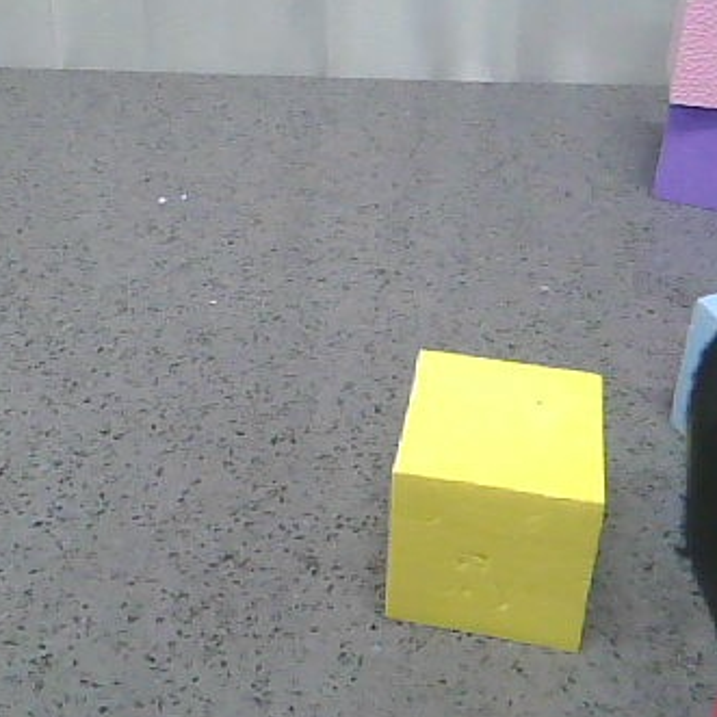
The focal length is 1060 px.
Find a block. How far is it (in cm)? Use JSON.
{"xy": [497, 520], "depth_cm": 30.6}
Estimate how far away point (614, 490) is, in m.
0.385
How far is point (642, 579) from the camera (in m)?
0.350
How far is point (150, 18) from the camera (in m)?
0.717
